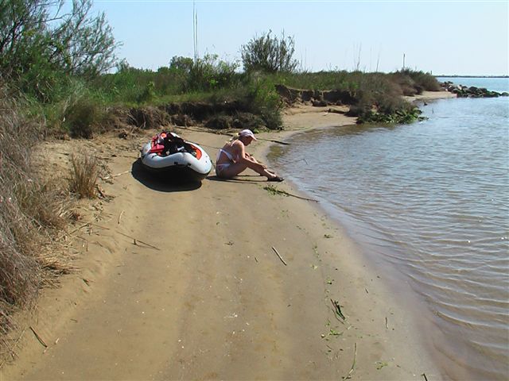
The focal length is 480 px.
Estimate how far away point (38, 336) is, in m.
3.77
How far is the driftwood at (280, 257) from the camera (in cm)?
596.9
